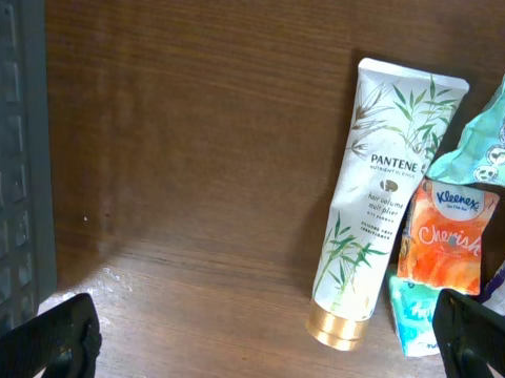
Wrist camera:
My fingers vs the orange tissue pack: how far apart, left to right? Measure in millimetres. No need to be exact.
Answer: right 129
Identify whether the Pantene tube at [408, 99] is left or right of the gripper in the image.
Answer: right
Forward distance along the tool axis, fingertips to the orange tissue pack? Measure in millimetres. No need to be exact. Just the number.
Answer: 137
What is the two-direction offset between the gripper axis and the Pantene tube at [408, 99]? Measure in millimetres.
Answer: right 97; up 25
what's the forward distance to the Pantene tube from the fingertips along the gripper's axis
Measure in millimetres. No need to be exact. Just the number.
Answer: 168
